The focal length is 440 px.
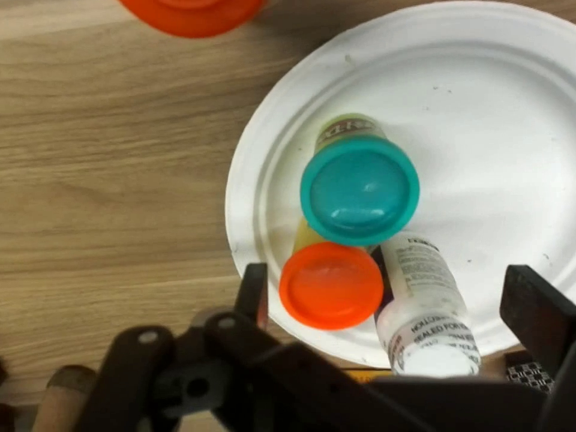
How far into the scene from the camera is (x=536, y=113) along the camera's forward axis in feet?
0.70

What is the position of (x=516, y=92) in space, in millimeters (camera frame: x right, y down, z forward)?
(110, -59, 208)

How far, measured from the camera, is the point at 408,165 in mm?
177

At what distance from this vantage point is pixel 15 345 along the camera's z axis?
12.77 inches

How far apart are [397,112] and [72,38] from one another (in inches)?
6.27

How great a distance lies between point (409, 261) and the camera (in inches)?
9.06

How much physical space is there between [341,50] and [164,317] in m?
0.21

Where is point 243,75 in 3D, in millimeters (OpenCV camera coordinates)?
(-22, -68, 216)

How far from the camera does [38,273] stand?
289mm

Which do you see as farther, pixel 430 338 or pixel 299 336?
pixel 299 336

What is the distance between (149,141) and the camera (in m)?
0.24

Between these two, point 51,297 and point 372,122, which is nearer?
point 372,122

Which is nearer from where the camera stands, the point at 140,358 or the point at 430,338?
the point at 140,358

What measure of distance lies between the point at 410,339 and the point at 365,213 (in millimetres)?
59

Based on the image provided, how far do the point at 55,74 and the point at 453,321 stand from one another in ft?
0.74

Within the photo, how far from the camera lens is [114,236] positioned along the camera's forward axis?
0.886 ft

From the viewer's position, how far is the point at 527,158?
0.746ft
